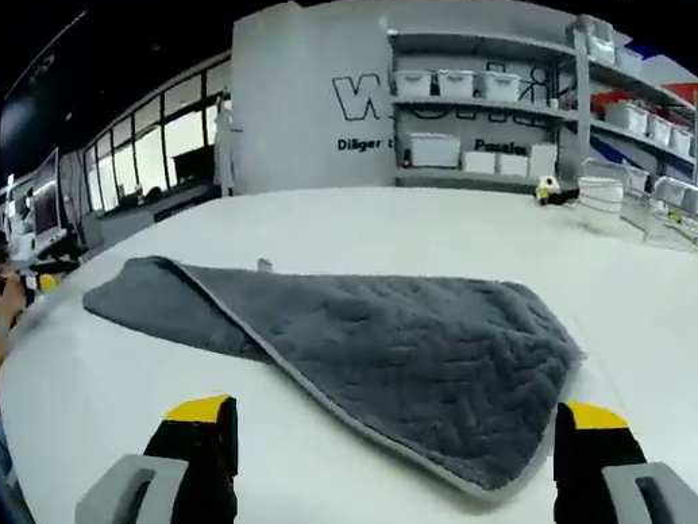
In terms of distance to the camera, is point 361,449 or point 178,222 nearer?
point 361,449

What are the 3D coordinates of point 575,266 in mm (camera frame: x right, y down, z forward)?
(344, 4, 338)

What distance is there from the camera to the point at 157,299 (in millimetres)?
343

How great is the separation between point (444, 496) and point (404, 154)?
239.5 centimetres

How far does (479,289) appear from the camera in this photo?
293mm

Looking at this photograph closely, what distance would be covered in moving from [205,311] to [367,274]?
210 mm

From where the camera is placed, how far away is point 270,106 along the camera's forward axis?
2.556 m

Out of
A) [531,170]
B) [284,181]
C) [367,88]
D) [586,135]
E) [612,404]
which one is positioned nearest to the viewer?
[612,404]

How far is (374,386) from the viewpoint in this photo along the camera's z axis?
0.622ft

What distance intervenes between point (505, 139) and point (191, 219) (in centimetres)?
255.1

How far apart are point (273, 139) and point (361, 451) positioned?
300.4cm

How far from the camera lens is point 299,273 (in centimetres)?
39.3

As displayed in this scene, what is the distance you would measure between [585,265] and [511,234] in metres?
0.170

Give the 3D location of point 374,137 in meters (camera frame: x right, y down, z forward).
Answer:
(0.214, -1.185, 2.524)

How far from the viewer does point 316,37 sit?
219.3cm

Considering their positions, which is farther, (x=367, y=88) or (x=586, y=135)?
(x=367, y=88)

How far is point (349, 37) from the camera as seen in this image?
7.067ft

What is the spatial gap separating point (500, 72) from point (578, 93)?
88.4 cm

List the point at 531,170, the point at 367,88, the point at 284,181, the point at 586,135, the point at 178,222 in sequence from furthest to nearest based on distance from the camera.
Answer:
the point at 284,181 → the point at 367,88 → the point at 531,170 → the point at 586,135 → the point at 178,222

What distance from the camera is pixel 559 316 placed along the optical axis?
0.780 feet

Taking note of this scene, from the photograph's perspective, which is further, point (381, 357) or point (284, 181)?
point (284, 181)

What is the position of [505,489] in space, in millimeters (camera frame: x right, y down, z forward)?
(80, 125, 101)

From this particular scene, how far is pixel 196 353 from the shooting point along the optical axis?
248mm
